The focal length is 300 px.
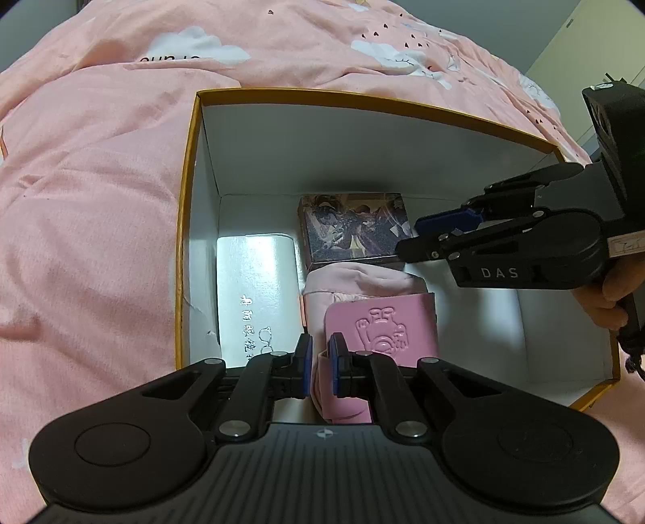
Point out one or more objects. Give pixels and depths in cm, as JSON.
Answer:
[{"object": "folded pink cloth", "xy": [355, 282], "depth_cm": 20.3}, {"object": "pink embossed wallet", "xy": [382, 325], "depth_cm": 17.5}, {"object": "dark photo card box", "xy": [355, 230], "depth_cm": 23.4}]

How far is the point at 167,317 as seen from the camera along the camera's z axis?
15.8 centimetres

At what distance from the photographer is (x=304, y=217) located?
0.753 ft

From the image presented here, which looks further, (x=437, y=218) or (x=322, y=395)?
(x=437, y=218)

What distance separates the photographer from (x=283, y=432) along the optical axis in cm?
5.9

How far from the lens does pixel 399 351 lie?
0.571ft

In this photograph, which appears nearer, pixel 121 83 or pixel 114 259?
pixel 114 259

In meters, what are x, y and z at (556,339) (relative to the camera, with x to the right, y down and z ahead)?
(0.222, 0.068, 0.219)

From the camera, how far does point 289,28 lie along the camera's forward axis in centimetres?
33.1

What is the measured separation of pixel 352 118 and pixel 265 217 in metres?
0.109

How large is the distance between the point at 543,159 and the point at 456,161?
0.321ft

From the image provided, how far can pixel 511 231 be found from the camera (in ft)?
0.468

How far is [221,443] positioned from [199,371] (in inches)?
1.35

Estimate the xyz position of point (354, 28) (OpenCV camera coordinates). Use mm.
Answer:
(56, -443, 422)

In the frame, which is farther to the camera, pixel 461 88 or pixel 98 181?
pixel 461 88

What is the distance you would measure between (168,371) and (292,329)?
0.282ft

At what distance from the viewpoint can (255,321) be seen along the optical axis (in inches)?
7.57

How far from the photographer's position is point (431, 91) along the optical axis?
1.289 ft
